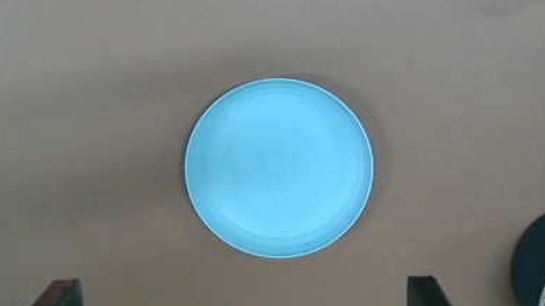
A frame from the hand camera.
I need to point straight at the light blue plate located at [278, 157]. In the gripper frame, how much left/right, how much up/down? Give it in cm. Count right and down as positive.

[0.9, 7.0]

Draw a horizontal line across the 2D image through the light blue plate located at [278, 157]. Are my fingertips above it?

no

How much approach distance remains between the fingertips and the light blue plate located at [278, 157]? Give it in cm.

43.3

